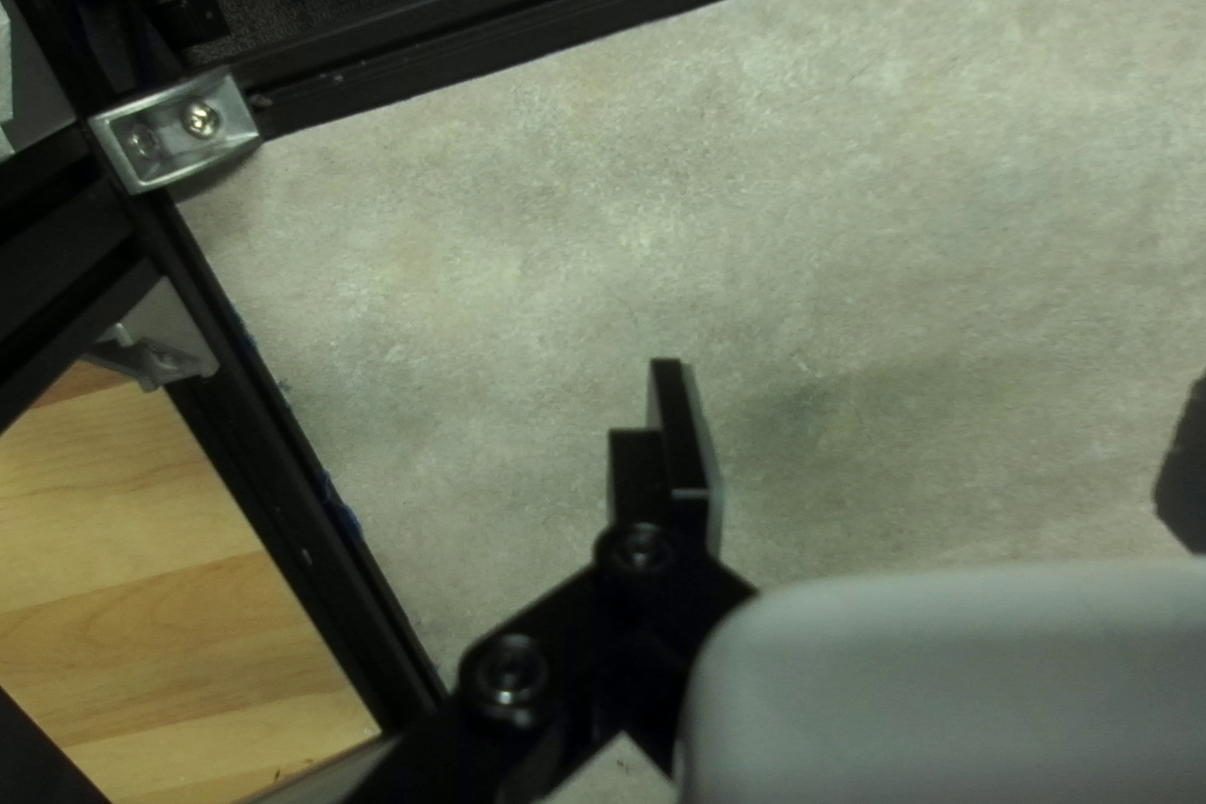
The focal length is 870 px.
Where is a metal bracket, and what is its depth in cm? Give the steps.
Pixel: (179, 130)
Edges: (109, 158), (246, 105)
Size in the image = √((246 − 109)² + (158 − 105)²) = 147 px
True size ≈ 3.4 cm
Distance = focal length × true size ÷ size in the image = 870 × 3.4 ÷ 147 = 20.1 cm
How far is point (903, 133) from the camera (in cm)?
22.5
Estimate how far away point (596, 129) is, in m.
0.223
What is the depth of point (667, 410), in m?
0.129
